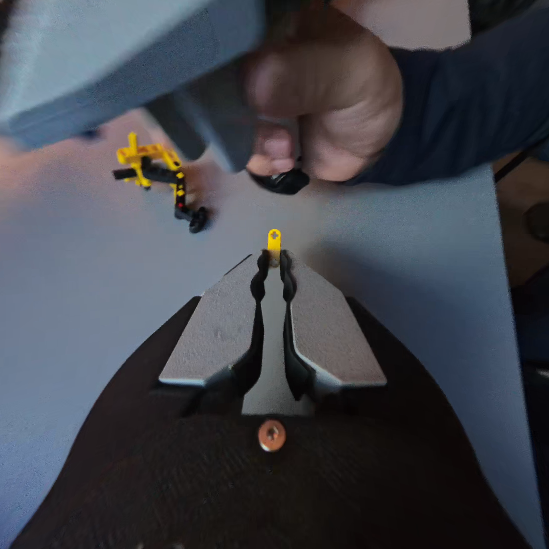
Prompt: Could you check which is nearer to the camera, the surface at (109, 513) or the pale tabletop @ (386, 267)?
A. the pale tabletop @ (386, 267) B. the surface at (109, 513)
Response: B.

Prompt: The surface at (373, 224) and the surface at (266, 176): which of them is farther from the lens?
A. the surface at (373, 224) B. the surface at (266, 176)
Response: A.

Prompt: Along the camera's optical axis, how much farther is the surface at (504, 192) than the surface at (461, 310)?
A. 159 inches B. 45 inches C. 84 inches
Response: B.

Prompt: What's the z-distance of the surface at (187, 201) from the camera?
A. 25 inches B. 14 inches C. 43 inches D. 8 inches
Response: D.

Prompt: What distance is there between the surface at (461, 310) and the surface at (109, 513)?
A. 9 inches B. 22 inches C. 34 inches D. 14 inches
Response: A.

